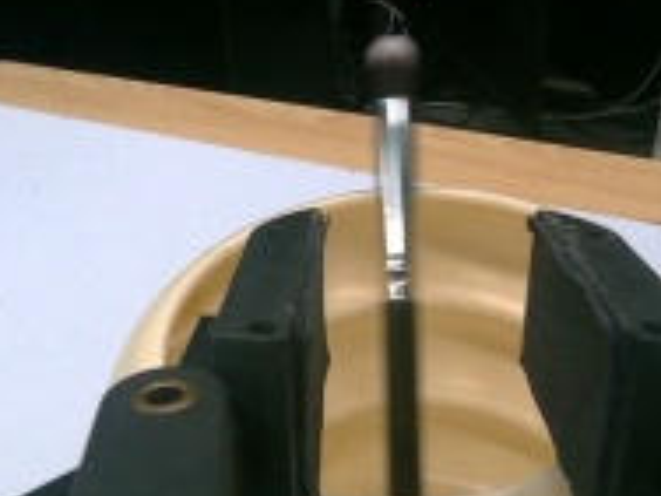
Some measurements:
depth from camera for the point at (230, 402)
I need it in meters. 0.07
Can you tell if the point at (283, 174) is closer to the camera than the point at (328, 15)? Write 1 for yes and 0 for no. 1
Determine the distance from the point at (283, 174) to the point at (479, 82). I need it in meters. 1.49
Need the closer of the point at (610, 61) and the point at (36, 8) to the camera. point at (36, 8)
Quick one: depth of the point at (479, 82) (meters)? 1.78
